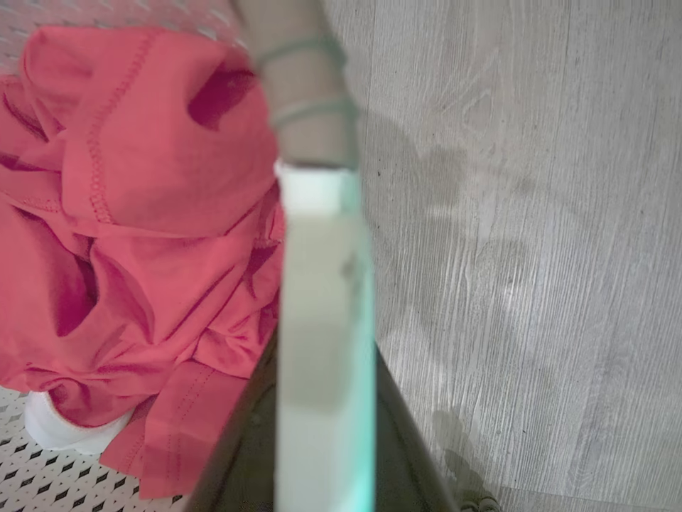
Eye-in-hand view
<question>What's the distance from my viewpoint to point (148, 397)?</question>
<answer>0.176 m</answer>
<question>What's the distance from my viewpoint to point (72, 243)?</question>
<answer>0.146 m</answer>
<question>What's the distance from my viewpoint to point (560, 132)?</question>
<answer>0.347 m</answer>
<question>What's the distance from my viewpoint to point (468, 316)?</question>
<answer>0.370 m</answer>
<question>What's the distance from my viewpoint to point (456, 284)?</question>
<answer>0.370 m</answer>
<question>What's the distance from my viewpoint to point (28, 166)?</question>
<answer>0.143 m</answer>
